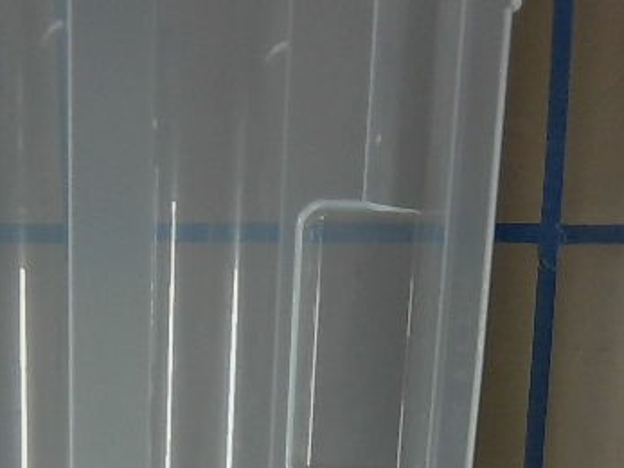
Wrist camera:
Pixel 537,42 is 0.000 m above the tabletop.
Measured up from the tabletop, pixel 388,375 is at 0.040 m.
